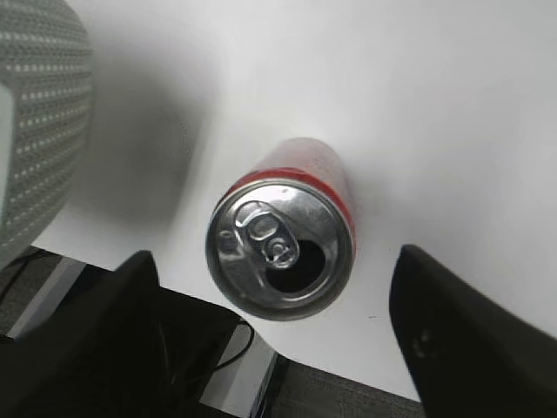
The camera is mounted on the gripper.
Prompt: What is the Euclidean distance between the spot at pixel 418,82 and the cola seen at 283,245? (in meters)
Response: 0.167 m or so.

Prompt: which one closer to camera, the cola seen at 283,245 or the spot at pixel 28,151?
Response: The cola seen at 283,245 is the nearer one.

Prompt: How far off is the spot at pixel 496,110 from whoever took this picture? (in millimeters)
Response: 265 mm from the camera.

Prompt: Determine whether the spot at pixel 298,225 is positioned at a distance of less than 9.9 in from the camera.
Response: Yes.

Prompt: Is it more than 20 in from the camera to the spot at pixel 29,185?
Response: No.

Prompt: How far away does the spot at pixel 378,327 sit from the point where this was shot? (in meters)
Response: It's roughly 0.299 m from the lens.

